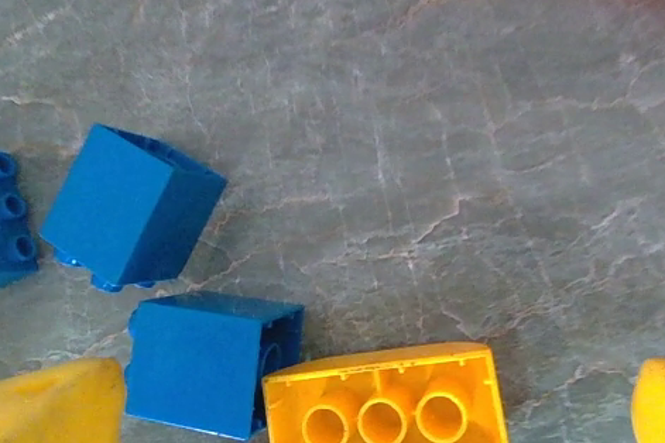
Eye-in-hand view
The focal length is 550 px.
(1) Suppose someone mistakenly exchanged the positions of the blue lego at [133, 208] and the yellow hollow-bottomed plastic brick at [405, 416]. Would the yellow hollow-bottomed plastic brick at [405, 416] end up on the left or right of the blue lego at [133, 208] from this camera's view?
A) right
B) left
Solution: B
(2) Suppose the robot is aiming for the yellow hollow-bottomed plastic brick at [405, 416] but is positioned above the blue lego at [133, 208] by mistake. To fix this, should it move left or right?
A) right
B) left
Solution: A
